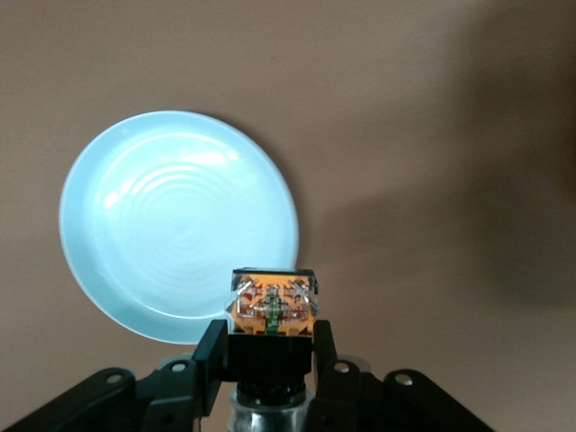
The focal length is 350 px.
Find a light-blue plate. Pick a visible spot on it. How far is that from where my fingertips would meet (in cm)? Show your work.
Where the fingertips would meet: pixel (268, 351), depth ≈ 16.4 cm
Light-blue plate: pixel (173, 202), depth ≈ 27.6 cm
Ahead = object depth − fingertip depth = 27.6 − 16.4 = 11.2 cm
Right of the fingertips ≈ -8.3 cm
Down from the fingertips ≈ -7.6 cm
Distance = √(ahead² + right² + down²) = √(11.2² + (-8.3)² + (-7.6)²) = 15.9 cm
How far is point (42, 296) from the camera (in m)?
0.30
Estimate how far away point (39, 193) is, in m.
0.28
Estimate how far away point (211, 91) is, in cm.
26.4
